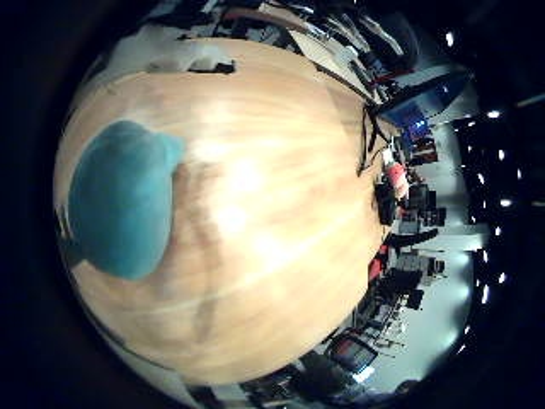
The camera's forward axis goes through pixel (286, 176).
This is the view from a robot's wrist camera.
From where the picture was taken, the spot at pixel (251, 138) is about 15.8 centimeters away.
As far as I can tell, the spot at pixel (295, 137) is 19.6 centimeters from the camera.
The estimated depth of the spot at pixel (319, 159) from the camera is 22.0 centimeters.
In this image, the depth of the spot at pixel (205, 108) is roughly 12.8 centimeters.
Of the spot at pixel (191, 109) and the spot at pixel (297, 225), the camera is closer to the spot at pixel (191, 109).
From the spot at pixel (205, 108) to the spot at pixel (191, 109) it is 1.7 centimeters.
